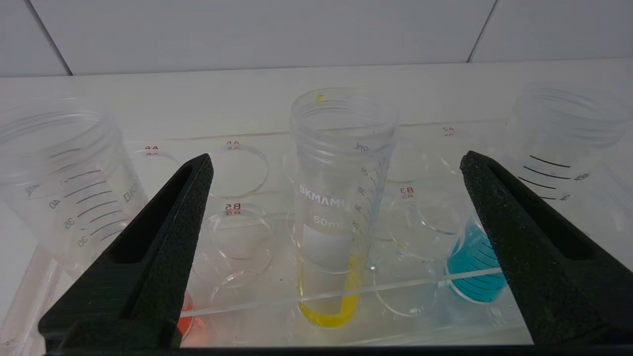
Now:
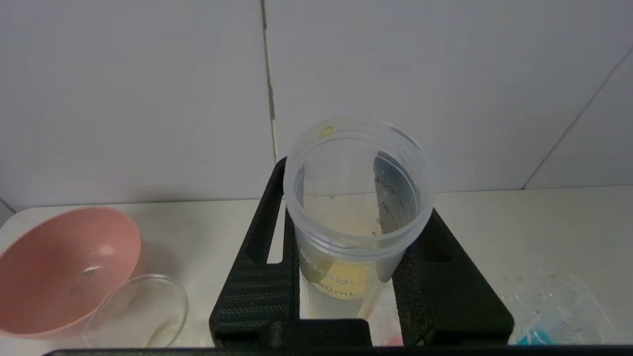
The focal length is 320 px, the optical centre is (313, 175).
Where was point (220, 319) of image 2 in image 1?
on the gripper
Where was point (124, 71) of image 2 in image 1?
out of view
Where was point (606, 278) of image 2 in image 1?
[608, 166]
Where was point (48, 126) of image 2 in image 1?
out of view
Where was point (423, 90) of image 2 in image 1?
out of view
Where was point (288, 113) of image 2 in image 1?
out of view
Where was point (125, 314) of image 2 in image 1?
out of view
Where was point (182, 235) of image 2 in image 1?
out of view
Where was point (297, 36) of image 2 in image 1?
out of view
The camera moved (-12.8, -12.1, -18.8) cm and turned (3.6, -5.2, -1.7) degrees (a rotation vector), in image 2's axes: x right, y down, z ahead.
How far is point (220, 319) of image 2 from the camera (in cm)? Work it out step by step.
Match in image 1: it moves with the camera, so can't triangulate
Depth by eye ≈ 6.6 cm
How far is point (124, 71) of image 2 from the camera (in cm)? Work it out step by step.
Match in image 1: out of view, so can't triangulate
Depth by eye ≈ 33.0 cm
